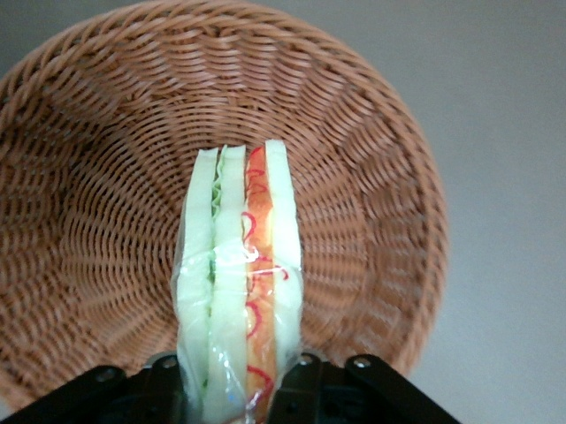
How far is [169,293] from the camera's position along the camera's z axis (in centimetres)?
24.5

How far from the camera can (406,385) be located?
0.10 m

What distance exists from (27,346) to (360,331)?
8.52 inches

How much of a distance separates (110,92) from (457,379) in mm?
338

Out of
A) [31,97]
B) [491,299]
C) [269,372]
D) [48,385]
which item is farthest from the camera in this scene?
[491,299]

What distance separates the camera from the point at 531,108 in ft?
0.86

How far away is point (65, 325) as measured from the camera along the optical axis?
9.19 inches

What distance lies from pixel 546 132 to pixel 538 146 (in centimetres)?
1.2

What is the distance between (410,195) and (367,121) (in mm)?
54

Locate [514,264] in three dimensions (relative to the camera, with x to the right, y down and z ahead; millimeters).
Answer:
(185, 39, 276)

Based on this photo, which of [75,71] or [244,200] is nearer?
[244,200]

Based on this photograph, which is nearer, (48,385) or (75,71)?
(75,71)

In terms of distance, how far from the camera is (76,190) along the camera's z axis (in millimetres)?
232

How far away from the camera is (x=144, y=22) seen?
18.2 centimetres

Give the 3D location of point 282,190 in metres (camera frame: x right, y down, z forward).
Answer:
(-0.001, -0.010, 0.137)

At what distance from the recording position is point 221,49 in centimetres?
20.2

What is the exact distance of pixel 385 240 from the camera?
24.0 cm

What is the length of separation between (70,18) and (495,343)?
403 millimetres

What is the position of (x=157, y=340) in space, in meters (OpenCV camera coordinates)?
(-0.092, 0.090, 0.247)

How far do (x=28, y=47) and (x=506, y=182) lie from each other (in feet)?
1.18

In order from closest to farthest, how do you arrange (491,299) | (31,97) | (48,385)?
(31,97) → (48,385) → (491,299)

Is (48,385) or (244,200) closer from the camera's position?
(244,200)

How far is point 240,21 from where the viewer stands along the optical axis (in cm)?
18.5
